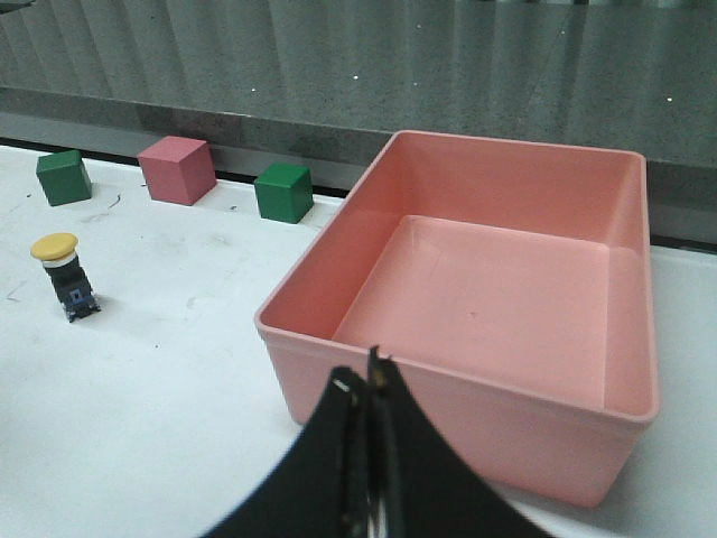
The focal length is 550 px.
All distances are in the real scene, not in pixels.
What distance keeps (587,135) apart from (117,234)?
0.53 m

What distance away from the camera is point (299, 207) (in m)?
0.64

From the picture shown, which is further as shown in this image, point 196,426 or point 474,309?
point 474,309

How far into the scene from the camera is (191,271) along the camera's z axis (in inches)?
22.72

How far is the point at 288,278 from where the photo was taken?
392 millimetres

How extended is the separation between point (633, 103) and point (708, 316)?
0.866 feet

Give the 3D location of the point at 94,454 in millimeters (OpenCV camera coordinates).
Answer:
(-190, 145, 407)

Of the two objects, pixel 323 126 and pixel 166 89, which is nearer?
pixel 323 126

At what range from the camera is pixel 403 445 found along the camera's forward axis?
0.08 metres

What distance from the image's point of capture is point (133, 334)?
1.665 ft

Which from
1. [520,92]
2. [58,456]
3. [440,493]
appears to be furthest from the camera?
[520,92]

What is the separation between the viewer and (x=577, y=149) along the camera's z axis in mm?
525

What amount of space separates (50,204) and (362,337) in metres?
0.47

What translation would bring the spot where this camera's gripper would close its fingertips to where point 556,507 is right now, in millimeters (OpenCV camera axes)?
(125, 128, 237)

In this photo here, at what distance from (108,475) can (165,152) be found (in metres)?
0.40

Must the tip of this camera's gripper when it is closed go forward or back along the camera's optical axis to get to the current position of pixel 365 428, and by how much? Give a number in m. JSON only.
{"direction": "back", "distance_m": 0.023}

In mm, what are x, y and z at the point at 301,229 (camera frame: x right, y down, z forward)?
(-61, -31, 628)

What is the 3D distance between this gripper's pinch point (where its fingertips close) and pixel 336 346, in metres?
0.22

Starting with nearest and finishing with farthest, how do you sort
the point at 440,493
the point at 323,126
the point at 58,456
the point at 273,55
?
the point at 440,493, the point at 58,456, the point at 323,126, the point at 273,55

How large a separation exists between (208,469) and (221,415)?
0.05m

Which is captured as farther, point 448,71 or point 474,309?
point 448,71

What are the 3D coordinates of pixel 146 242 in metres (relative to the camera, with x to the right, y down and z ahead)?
(-0.236, -0.015, 0.625)

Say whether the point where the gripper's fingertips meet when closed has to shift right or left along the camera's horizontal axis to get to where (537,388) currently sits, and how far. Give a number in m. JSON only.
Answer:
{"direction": "right", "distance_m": 0.137}

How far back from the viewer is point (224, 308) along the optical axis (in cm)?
52.7

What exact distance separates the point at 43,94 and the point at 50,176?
166 millimetres

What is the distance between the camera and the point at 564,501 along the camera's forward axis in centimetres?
35.6

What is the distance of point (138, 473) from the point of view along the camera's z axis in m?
0.39
